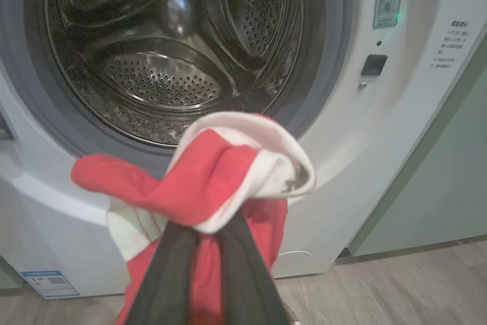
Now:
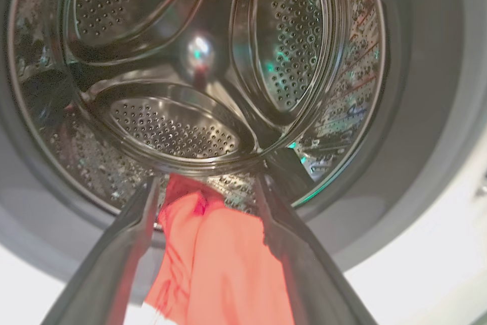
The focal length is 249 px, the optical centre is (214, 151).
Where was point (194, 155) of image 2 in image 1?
[183, 103]
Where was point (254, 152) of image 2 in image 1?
[233, 96]
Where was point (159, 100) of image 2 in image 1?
[147, 54]
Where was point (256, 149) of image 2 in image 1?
[234, 93]
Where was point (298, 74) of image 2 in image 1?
[265, 22]
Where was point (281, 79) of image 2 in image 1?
[250, 27]
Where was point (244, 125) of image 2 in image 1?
[222, 72]
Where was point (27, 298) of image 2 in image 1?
[78, 190]
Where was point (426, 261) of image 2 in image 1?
[336, 140]
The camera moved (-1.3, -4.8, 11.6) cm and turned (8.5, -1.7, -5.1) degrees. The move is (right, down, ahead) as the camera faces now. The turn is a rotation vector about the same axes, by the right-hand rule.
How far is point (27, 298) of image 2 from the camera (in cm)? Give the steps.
Match in image 1: (78, 190)
Lens distortion: too large to triangulate
Depth: about 22.2 cm
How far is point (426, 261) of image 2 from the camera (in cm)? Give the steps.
Match in image 1: (336, 140)
Lens distortion: too large to triangulate
Depth: about 20.8 cm
